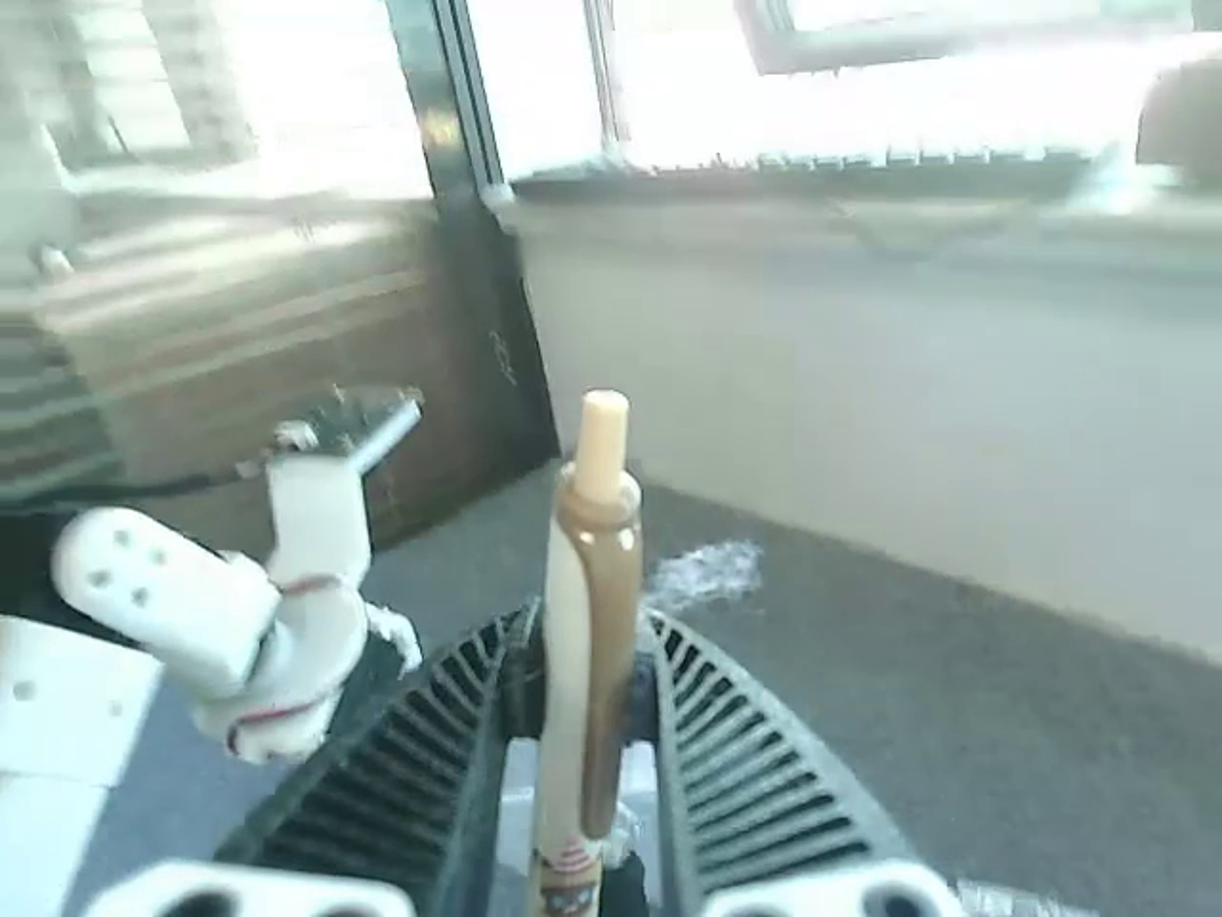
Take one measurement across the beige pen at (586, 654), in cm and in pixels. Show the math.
Actual span ~ 1.1 cm
Edges: (547, 651), (631, 659)
Span in the image = sqrt((631 - 547)**2 + (659 - 651)**2) = 84 px
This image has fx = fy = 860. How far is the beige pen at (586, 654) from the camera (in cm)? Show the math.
Distance from the camera = focal length * actual span / span in the image = 860 * 1.1 / 84 = 11.3 cm
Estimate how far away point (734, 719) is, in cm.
10.1
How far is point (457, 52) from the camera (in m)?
0.712
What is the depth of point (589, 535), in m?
0.106
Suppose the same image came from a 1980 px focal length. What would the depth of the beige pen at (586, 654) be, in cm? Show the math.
Distance from the camera = focal length * actual span / span in the image = 1980 * 1.1 / 84 = 25.9 cm
